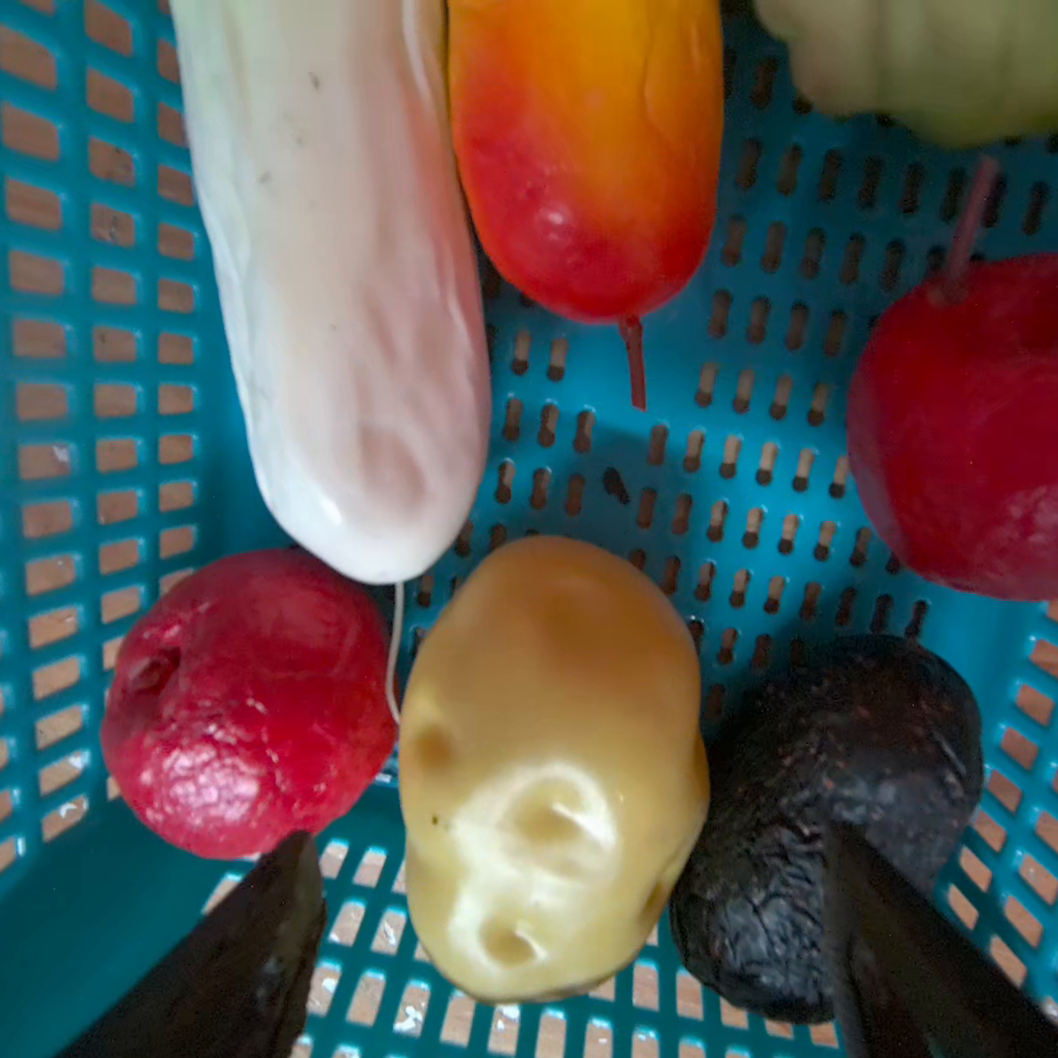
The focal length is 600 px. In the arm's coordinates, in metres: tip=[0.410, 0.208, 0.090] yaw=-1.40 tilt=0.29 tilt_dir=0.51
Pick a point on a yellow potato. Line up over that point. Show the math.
Yellow potato: at (553, 783)
Where the gripper would land: (573, 790)
Error right in the image ≈ -0.004 m
Error up in the image ≈ 0.002 m
Image right, in the arm's axes = (cos(yaw), sin(yaw)) = (cos(-1.40), sin(-1.40)) = (0.170, -0.985)
Image up, in the arm's axes = (-sin(yaw), cos(yaw)) = (0.985, 0.170)
Move = error right · image right + error up · image up = -0.004 · (0.170, -0.985) + 0.002 · (0.985, 0.170) = (0.001, 0.004) m
New position = tip + move = (0.410, 0.208) + (0.001, 0.004) = (0.411, 0.212) m
Distance to move = √(0.001² + 0.004²) = 0.004 m
Lined up already (within 0.02 m)? 0.004 < 0.02, so yes
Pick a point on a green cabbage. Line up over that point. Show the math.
Green cabbage: at (980, 72)
Where the gripper would land: (573, 790)
Error right in the image ≈ 0.057 m
Error up in the image ≈ 0.108 m
Image right, in the arm's axes = (cos(yaw), sin(yaw)) = (cos(-1.40), sin(-1.40)) = (0.170, -0.985)
Image up, in the arm's axes = (-sin(yaw), cos(yaw)) = (0.985, 0.170)
Move = error right · image right + error up · image up = 0.057 · (0.170, -0.985) + 0.108 · (0.985, 0.170) = (0.116, -0.038) m
New position = tip + move = (0.410, 0.208) + (0.116, -0.038) = (0.526, 0.170) m
Distance to move = √(0.116² + (-0.038)²) = 0.122 m
Lined up already (within 0.02 m)? 0.122 ≥ 0.02, so no
